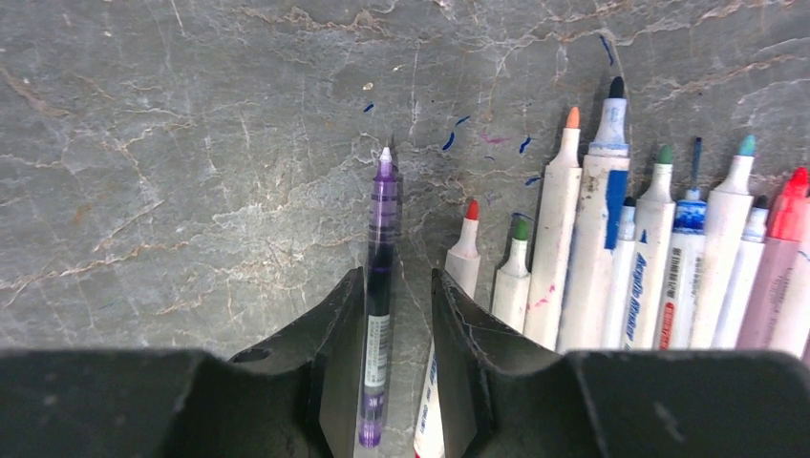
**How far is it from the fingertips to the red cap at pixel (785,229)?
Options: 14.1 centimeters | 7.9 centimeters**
14.1 centimeters

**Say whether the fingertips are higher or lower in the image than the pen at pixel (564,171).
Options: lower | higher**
lower

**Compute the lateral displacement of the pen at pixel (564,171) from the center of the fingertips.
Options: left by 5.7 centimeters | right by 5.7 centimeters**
right by 5.7 centimeters

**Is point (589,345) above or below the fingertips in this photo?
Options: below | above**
below

